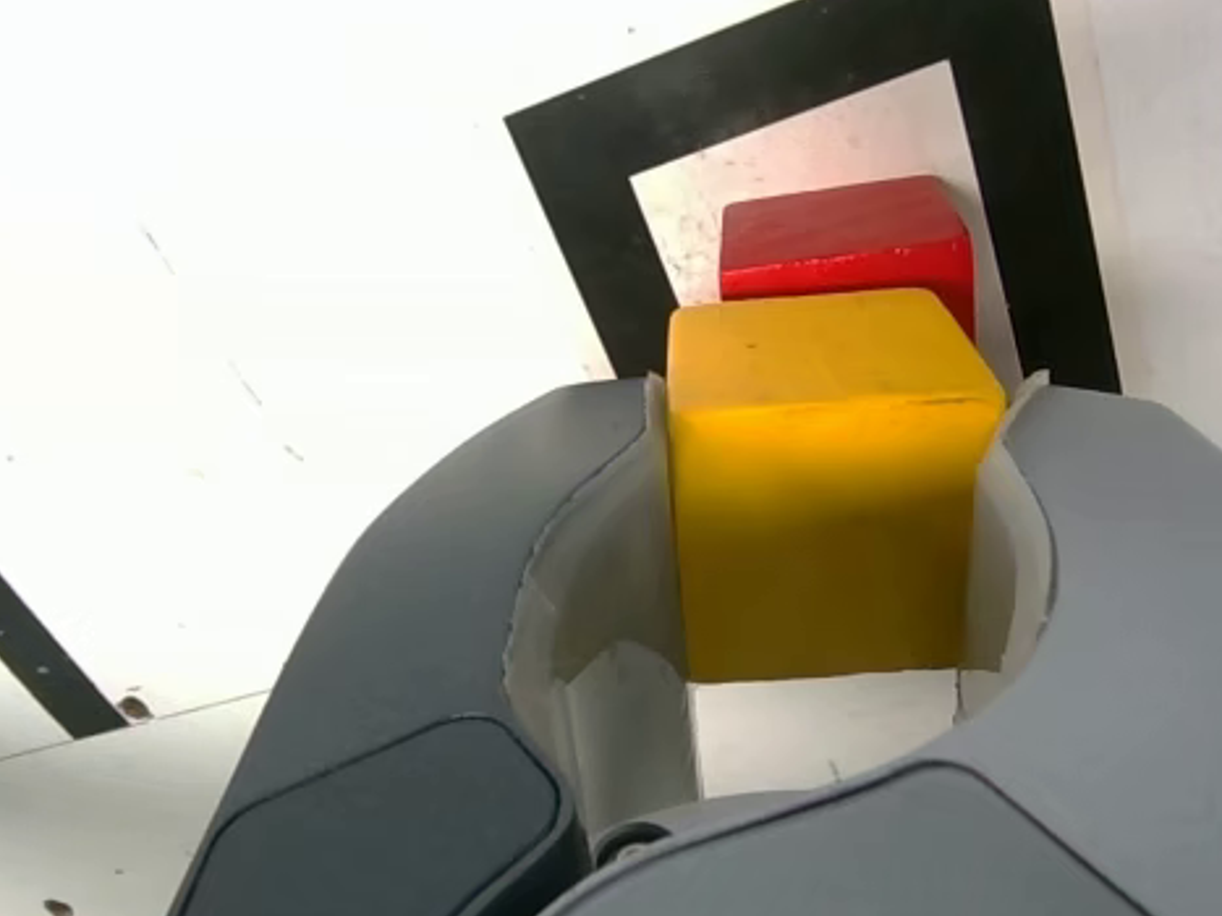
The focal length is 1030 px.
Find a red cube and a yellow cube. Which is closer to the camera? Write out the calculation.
Red cube: at (893, 234), depth ≈ 16.0 cm
Yellow cube: at (833, 420), depth ≈ 11.3 cm
Compare the depths: 11.3 < 16.0
Closer: yellow cube
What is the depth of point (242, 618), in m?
0.258
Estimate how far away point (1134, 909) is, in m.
0.056
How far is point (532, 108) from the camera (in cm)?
18.9
